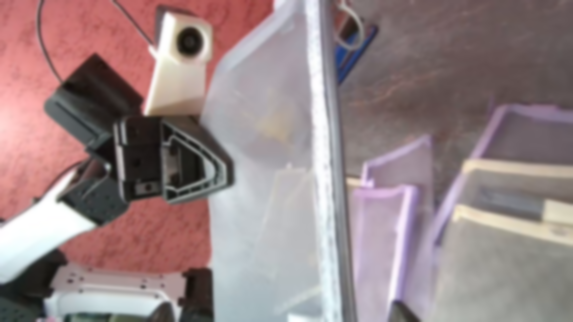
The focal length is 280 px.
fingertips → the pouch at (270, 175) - 8cm
